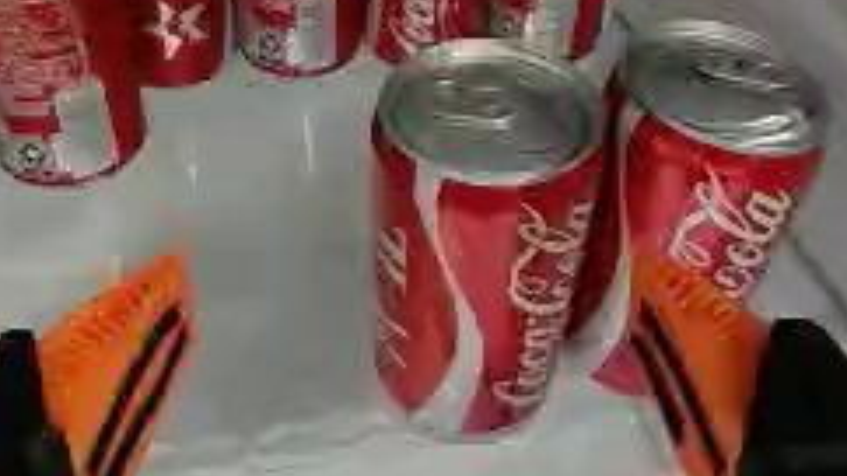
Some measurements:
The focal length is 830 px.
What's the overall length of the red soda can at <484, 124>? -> 4.5 inches
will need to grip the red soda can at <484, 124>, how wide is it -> 2.0 inches
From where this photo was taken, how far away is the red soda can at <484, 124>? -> 7.9 inches
